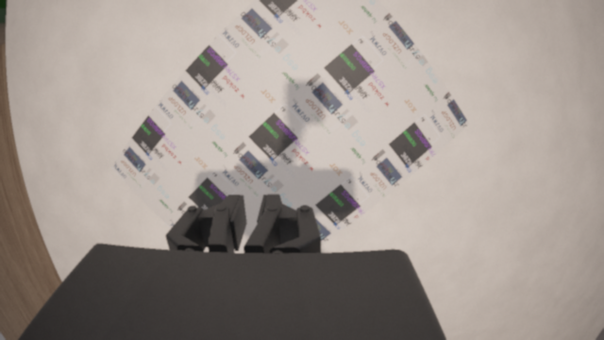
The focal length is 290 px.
What is the depth gap between the gripper fingertips and the sheet of paper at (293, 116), along the approach direction only?
[A] 0.166 meters
[B] 0.106 meters
-> [B]
In the left-right direction, how far is the sheet of paper from the fingers (meters)?
-> Right by 0.019 meters
How much further along its pointing direction must the tool tip go to reach the level of the point at (193, 109)?
[A] 0.188 meters
[B] 0.108 meters
-> [B]
The point at (505, 131): still ahead of the fingertips after they advance 0.05 meters in the direction they face?
[A] No
[B] Yes
-> [B]
If I'm looking through this camera, how far away is the point at (275, 118)?
[A] 1.155 meters
[B] 0.690 meters
[C] 0.412 meters
[D] 0.246 meters
-> [D]
From the jaws, how far left or right is the point at (193, 109)?
[A] right by 0.070 meters
[B] left by 0.070 meters
-> [B]
